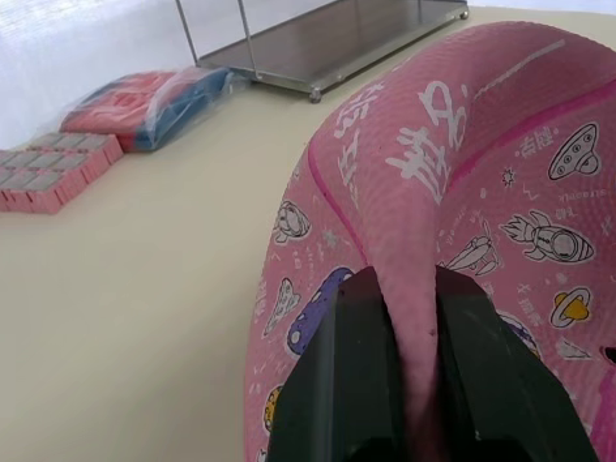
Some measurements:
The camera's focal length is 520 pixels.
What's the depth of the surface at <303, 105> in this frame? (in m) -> 0.490m
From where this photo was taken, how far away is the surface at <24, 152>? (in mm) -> 466mm
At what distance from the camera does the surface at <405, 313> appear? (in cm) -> 6.9cm
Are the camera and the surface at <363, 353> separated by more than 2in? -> yes
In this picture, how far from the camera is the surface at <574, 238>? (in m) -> 0.144m
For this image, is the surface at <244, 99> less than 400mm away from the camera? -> no
